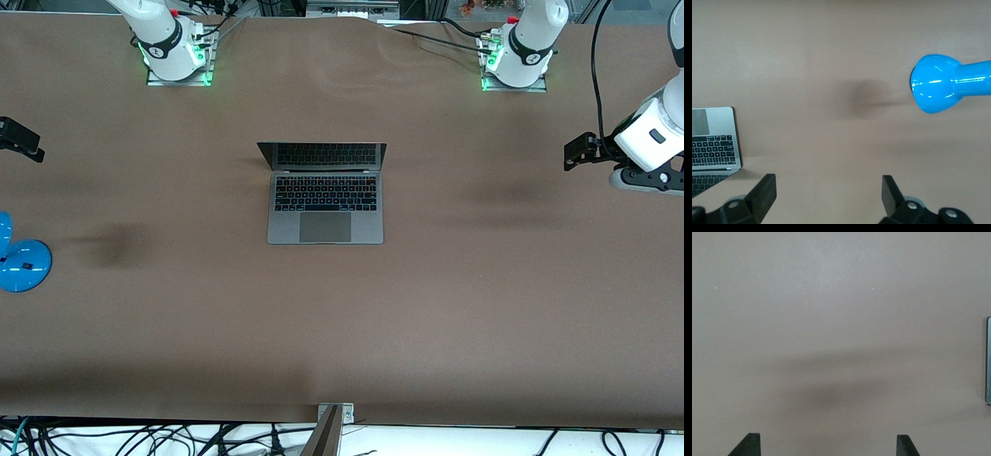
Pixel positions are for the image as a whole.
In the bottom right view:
### Is the spot at (975,236) nearer than 29 inches to the camera or not? Reply YES or NO.
YES.

### i need the depth for the spot at (953,240)
Use inches. Just the number.
19.1

### Between the spot at (747,454) and the spot at (967,345), which is further from where the shot was taken?
spot at (967,345)

### what is distance of the spot at (934,294) to the camera
Use inches. Just the number.
19.8

